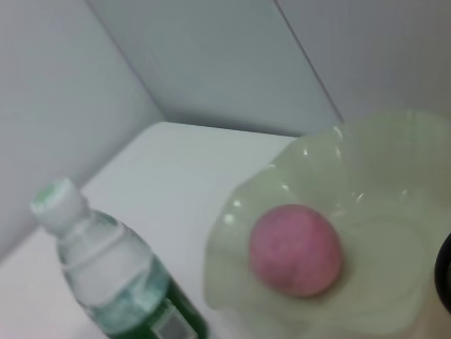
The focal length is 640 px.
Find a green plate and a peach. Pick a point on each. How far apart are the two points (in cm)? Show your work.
Green plate: pixel (436, 161), depth: about 46.5 cm
Peach: pixel (298, 250), depth: about 44.3 cm
Difference in the image plane: about 11.9 cm
Depth difference = 46.5 - 44.3 = 2.2 cm
Straight-line distance = sqrt(difference in the image plane^2 + depth difference^2) = sqrt(11.9^2 + 2.2^2) = 12.1 cm
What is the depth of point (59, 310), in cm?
64.3
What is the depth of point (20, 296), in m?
0.71
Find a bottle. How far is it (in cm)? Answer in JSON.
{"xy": [109, 278], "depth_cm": 41.4}
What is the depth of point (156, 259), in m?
0.44
